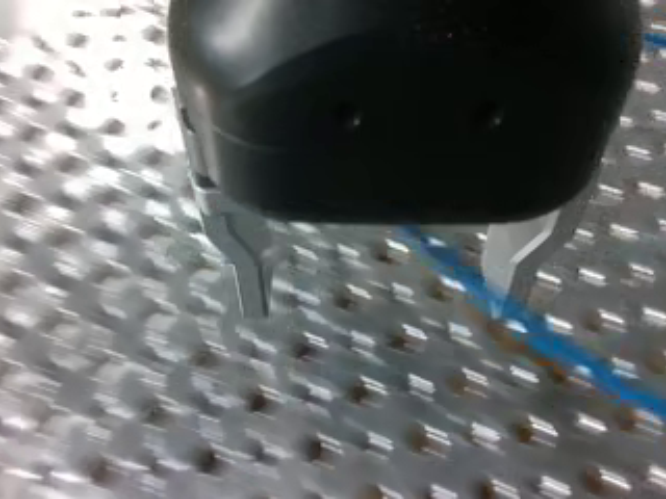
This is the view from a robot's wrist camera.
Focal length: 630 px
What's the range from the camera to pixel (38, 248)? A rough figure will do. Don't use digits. one hundred ninety-eight millimetres
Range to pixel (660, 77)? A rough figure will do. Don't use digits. two hundred twenty-seven millimetres
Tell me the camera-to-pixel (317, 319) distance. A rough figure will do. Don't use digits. one hundred eighty-four millimetres
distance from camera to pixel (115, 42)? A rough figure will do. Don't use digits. two hundred forty millimetres
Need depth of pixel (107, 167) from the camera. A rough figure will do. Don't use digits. two hundred twelve millimetres
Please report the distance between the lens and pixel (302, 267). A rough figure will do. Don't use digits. one hundred ninety-three millimetres
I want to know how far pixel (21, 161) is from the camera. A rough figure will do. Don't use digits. two hundred fourteen millimetres
